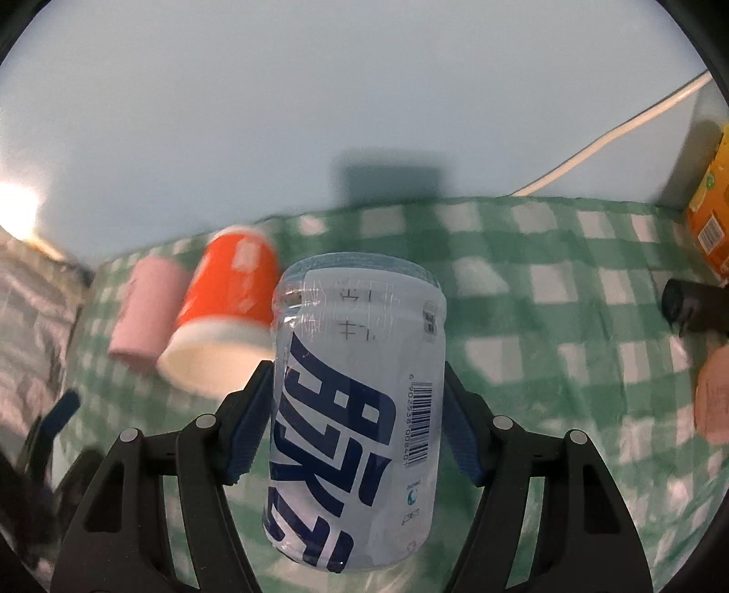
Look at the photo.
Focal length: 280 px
So how far away from us is the point at <471, 321> in this picture (m)? Roughly is fine.
Looks like 0.16 m.
The point at <592, 313> farther than the point at <353, 455> by (m)? Roughly is fine.
0.07 m behind.
Tell me whether the point at <321, 174> is closer to the camera than the point at <257, 324>. Write 1 for yes and 0 for no.
0
Range to the point at <521, 138> (m)? Roughly is fine.
I'd say 0.16 m.
Q: distance between the point at <257, 324> and the point at <136, 320> (m)? Roughly is fine.
That's roughly 0.13 m.
Could you estimate how far the point at <136, 320> is from the camera (m)? Roughly is fine.
Depth: 0.17 m.
